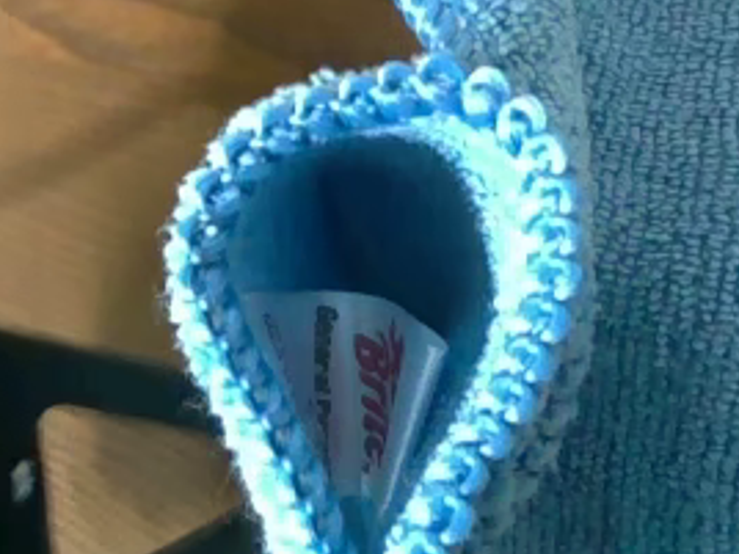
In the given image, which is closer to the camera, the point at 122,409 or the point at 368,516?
the point at 368,516

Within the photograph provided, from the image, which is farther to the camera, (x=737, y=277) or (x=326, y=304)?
(x=737, y=277)

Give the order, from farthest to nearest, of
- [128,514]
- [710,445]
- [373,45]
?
1. [128,514]
2. [373,45]
3. [710,445]

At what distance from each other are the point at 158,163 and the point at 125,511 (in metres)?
0.09

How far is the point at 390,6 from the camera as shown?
0.19 meters

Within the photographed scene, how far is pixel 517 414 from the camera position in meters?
0.08

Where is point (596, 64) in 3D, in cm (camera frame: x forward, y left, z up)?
(15.0, -3.9, 3.6)

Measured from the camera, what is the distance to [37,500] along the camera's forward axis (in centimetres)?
12.9

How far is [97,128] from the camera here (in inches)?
9.56

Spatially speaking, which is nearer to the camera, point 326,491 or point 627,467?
point 326,491

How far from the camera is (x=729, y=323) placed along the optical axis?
5.30 inches

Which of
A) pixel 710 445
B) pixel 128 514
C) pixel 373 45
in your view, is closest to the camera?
pixel 710 445

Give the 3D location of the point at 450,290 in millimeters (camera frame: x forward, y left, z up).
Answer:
(96, -9, -1)

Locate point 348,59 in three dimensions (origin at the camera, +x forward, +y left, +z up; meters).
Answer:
(0.198, 0.005, 0.049)

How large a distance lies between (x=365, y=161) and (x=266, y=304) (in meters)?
0.02

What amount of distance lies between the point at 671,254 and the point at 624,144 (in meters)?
0.02

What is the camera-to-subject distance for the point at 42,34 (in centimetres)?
26.4

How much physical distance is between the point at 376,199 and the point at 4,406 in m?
0.07

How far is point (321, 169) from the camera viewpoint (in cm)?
9.2

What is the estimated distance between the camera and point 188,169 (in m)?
0.22

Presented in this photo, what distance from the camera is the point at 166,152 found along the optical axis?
0.23m

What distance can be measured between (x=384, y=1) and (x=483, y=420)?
0.14 meters
